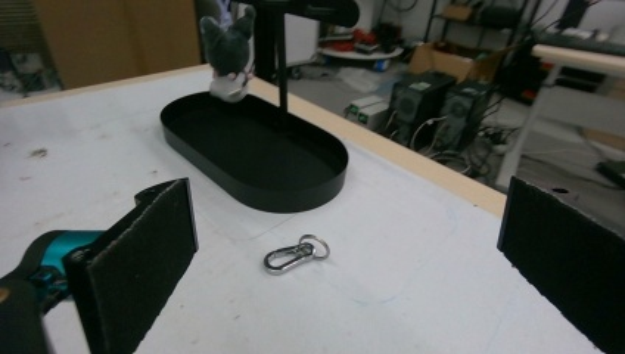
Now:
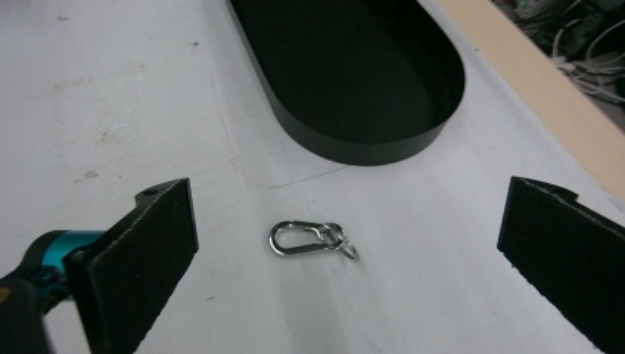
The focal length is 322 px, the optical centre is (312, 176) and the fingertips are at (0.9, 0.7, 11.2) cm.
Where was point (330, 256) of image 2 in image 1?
[309, 263]
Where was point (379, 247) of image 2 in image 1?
[337, 249]
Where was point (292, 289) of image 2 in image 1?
[293, 290]
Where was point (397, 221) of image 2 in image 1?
[341, 233]
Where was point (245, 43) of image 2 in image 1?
[195, 161]
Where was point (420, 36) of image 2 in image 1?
[309, 136]
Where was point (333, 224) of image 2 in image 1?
[305, 243]
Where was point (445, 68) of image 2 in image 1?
[331, 149]
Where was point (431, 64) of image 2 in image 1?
[321, 149]
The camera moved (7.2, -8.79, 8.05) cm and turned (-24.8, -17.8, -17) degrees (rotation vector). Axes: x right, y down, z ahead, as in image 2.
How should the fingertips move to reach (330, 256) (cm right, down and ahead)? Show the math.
In image 1: (309, 263)
Lens distortion: small
Corrected for the turn = (309, 263) rotated by (24.8, 17.8, 17) degrees = (406, 133)
Shift in y = 133 - 256 = -123 px
Pixels from centre = 133 - 176 = -43 px
Depth = (focal length * move down - pixels from centre * move ahead) / shift = (322 * (-8.79) - (-43) * 8.05) / (-123) = (-2830.38 - (-346.15)) / (-123) = -2484.23 / (-123) = 20.2 cm
Right of the camera = (x - centre x) * depth / focal length = (330 - 312) * 20.2 / 322 = 1.1 cm
Down from the camera = (y - centre y) * depth / focal length = (256 - 176) * 20.2 / 322 = 5.0 cm
From the fingertips = (right, down, depth) - fingertips = (1.1, 5.0, 20.2) - (0.9, 0.7, 11.2) = (0.2, 4.3, 9.0) cm
Would the fingertips close on that exact spot? no
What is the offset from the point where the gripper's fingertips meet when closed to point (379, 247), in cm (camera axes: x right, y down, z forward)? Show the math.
In image 1: (337, 249)
Lens distortion: small
Corrected for the turn = (337, 249) rotated by (24.8, 17.8, 17) degrees = (440, 129)
Shift in y = 129 - 247 = -118 px
Pixels from centre = 129 - 176 = -47 px
Depth = (focal length * move down - pixels from centre * move ahead) / shift = (322 * (-8.79) - (-47) * 8.05) / (-118) = (-2830.38 - (-378.35)) / (-118) = -2452.03 / (-118) = 20.8 cm
Right of the camera = (x - centre x) * depth / focal length = (379 - 312) * 20.8 / 322 = 4.3 cm
Down from the camera = (y - centre y) * depth / focal length = (247 - 176) * 20.8 / 322 = 4.6 cm
From the fingertips = (right, down, depth) - fingertips = (4.3, 4.6, 20.8) - (0.9, 0.7, 11.2) = (3.4, 3.9, 9.6) cm
Would the fingertips close on that exact spot? no
